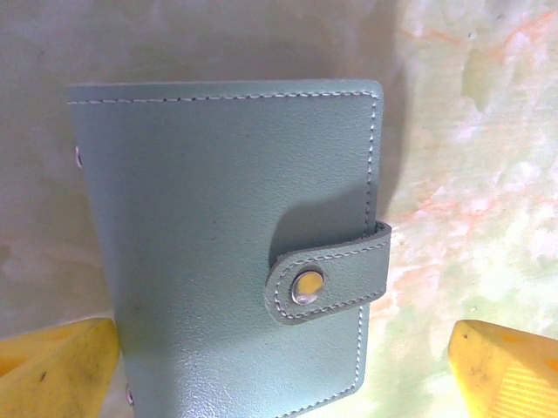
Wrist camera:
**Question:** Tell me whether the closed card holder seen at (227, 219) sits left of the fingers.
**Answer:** Yes.

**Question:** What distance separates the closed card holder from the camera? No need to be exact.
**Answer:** Roughly 8 cm.

